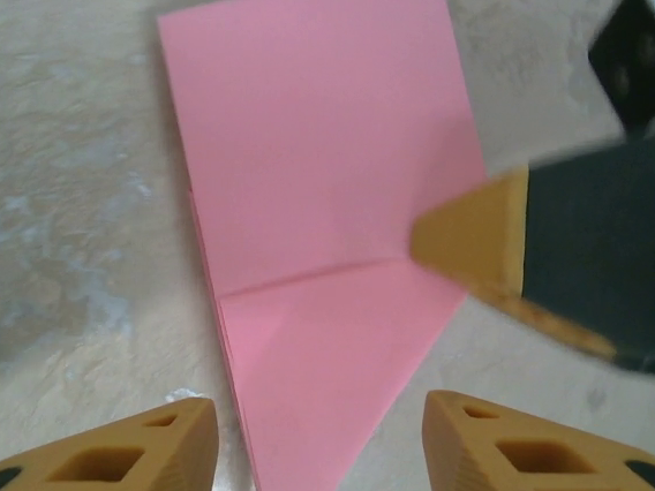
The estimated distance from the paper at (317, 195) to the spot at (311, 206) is 0.4 cm.
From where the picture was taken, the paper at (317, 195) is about 15.1 cm away.
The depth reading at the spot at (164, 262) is 15.8 cm.
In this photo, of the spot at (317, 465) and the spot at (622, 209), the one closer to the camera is the spot at (622, 209).
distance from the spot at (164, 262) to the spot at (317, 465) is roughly 8.6 cm
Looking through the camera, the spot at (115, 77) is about 15.4 cm away.
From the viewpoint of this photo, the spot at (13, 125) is 13.6 cm away.
